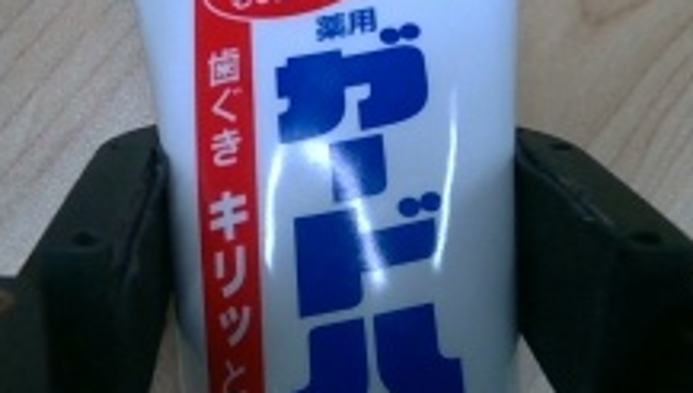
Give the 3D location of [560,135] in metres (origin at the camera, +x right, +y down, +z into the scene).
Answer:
(0.034, -0.010, 0.116)

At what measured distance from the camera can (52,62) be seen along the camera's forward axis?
106 mm

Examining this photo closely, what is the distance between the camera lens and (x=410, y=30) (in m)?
0.093

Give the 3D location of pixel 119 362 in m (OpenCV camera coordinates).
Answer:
(-0.023, 0.017, 0.068)

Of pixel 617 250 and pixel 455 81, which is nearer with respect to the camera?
pixel 617 250

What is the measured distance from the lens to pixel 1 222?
105 millimetres

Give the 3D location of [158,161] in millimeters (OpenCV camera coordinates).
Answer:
(-23, -4, 82)

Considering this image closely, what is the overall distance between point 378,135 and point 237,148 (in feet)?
0.059

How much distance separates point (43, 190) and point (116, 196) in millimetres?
40

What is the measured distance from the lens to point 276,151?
0.088m

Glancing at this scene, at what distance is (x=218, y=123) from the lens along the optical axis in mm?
88

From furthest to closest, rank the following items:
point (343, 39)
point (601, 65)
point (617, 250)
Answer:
1. point (601, 65)
2. point (343, 39)
3. point (617, 250)

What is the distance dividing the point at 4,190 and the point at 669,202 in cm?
10.6

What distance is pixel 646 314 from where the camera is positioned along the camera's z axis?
7.3cm

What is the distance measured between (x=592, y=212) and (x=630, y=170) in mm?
47

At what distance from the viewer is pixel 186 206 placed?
0.256 ft

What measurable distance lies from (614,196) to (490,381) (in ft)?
0.082

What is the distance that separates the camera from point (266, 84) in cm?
9.0

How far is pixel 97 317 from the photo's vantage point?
6.6cm

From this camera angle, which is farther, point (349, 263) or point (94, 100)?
point (94, 100)

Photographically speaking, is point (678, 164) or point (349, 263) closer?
point (349, 263)

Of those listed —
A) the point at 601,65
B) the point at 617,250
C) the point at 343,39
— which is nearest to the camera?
the point at 617,250

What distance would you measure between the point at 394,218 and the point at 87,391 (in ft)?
0.134
